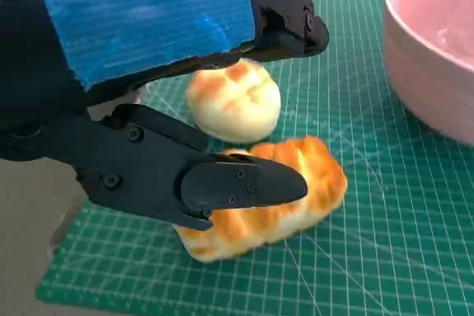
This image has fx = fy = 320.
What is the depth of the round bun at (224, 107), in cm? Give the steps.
Physical size: about 7.1 cm
Edges: (192, 116), (279, 92)
Size in the image = sqrt((279 - 192)^2 + (116 - 92)^2) = 90 px
Depth = focal length * physical size / size in the image = 320 * 7.1 / 90 = 25.2 cm
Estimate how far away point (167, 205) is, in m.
0.088
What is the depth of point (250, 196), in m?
0.103
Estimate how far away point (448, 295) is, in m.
0.189
